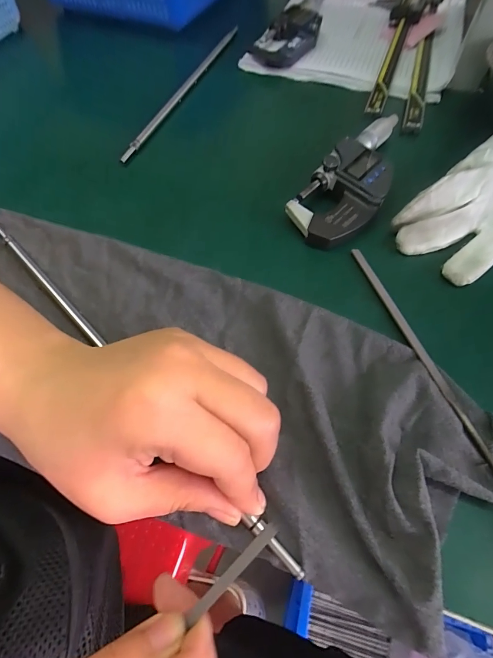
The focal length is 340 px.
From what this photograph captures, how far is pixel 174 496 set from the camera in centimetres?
13.9

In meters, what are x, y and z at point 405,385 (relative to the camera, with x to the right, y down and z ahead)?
(0.081, 0.029, 0.175)

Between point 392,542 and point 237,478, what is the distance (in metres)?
0.075

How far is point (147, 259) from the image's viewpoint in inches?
8.77

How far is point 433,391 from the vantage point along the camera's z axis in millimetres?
178

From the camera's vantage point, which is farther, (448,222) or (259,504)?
(448,222)

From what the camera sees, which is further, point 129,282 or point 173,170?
point 173,170

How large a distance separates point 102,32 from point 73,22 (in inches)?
1.55

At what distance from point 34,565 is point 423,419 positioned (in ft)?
0.893

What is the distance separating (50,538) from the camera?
25.1 centimetres

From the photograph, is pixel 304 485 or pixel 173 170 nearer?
pixel 304 485

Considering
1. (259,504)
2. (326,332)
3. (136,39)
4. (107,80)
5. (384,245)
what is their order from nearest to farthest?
(259,504) → (326,332) → (384,245) → (136,39) → (107,80)

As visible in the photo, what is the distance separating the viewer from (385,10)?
1.388ft

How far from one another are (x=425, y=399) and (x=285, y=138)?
0.392 metres

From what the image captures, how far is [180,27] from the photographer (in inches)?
16.40

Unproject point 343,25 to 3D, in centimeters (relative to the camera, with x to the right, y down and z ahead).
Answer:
(11.7, -36.4, 40.8)

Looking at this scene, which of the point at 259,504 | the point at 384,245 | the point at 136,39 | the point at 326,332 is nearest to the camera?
the point at 259,504

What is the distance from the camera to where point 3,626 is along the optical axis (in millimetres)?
204

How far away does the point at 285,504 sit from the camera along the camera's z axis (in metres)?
0.153

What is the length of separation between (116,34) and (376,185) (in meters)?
0.426

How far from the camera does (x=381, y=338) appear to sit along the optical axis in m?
0.196

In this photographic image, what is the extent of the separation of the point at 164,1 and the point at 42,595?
559 millimetres

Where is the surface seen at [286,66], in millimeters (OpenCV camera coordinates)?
(42, -280, 364)
